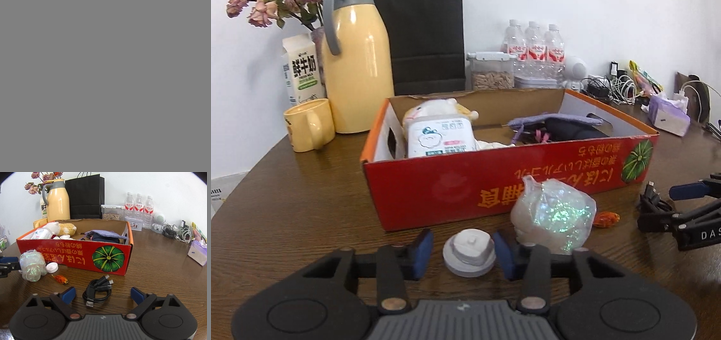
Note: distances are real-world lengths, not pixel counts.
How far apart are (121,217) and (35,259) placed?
0.48m

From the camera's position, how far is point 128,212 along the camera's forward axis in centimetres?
50.3

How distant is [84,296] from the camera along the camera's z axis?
140mm

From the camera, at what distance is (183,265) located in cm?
23.6

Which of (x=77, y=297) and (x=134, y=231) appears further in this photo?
(x=134, y=231)

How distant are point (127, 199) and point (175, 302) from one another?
606mm

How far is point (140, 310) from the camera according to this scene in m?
0.06

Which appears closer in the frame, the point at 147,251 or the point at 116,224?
the point at 147,251

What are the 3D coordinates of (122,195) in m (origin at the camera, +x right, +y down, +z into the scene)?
(0.122, -0.447, 0.492)

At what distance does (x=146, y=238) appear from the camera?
0.39 metres

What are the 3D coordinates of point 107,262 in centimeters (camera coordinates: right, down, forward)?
(0.8, -0.5, 17.9)

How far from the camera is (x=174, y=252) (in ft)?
1.00

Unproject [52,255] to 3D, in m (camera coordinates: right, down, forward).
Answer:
(-0.116, -0.022, 0.197)

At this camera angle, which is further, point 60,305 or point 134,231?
point 134,231

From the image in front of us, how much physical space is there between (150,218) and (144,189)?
206mm

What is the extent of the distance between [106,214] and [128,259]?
1.350ft

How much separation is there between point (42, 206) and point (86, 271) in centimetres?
60.9

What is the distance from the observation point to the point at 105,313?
0.429 ft

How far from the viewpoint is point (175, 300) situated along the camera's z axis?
6.7cm

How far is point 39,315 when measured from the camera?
0.157ft

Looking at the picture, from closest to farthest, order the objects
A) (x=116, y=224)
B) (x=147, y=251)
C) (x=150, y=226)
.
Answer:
(x=147, y=251) → (x=116, y=224) → (x=150, y=226)

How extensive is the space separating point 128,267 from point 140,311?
0.535 ft

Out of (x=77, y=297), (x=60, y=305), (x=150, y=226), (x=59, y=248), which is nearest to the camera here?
(x=60, y=305)
